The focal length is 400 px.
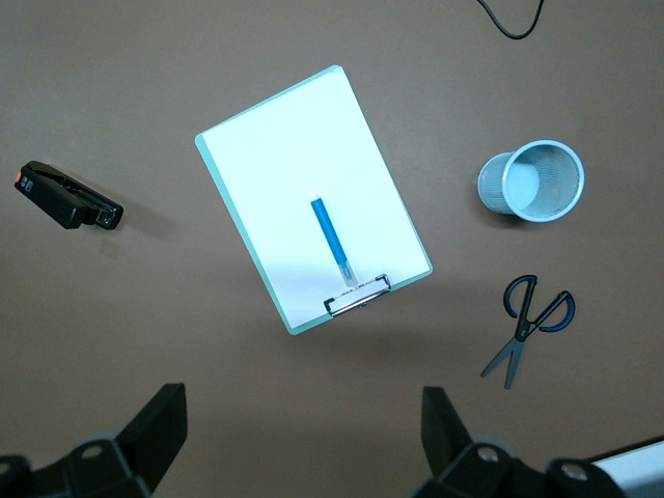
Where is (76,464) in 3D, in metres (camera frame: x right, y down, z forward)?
(-0.065, 0.054, 0.100)

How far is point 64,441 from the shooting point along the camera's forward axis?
61.0cm

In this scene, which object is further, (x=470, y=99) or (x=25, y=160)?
(x=25, y=160)

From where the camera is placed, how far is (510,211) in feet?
1.522

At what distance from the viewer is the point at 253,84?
54.0 cm

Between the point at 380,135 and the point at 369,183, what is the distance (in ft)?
0.213

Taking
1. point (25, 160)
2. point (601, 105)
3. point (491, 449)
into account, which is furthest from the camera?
point (25, 160)

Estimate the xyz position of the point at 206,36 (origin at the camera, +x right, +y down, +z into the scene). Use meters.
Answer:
(-0.172, -0.288, 0.536)

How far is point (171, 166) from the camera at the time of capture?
0.557 m

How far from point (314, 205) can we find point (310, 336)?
185 mm

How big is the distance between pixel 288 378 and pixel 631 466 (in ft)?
1.611

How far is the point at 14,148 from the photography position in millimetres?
566

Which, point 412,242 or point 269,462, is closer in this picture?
point 412,242

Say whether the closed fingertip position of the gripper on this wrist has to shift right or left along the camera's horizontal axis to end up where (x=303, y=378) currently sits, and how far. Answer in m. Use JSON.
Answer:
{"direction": "left", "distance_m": 0.034}

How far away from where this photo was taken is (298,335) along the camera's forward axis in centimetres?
57.3

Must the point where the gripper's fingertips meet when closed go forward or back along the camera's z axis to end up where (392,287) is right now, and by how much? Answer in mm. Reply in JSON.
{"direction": "forward", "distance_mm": 393}

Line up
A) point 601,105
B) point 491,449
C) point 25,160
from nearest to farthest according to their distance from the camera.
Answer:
point 491,449 → point 601,105 → point 25,160

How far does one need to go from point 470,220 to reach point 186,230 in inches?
15.53

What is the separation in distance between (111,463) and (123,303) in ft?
1.776

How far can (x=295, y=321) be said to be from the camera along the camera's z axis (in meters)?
0.570

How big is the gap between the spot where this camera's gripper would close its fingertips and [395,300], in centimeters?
40.8

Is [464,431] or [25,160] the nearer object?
[464,431]

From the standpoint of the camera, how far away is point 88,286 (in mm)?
582

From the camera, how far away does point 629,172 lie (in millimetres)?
525

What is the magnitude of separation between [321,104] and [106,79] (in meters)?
0.300

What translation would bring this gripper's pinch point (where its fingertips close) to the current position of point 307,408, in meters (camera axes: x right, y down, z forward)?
(-0.028, 0.170, 0.421)

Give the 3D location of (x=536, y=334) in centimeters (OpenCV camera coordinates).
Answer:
(28.1, 11.7, 55.5)
